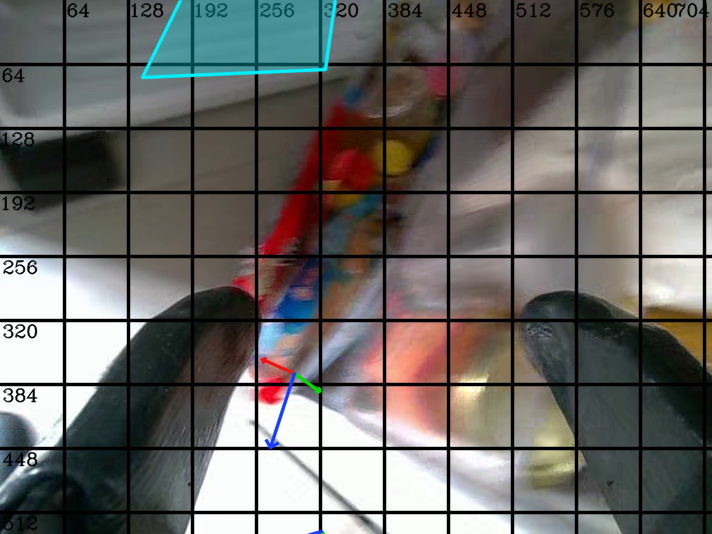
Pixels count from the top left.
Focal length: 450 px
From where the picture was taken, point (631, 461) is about three inches away.
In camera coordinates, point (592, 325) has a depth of three inches.
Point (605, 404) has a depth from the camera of three inches.
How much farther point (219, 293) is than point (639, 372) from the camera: one inch.
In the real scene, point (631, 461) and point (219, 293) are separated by three inches, point to point.
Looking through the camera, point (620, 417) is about three inches away.
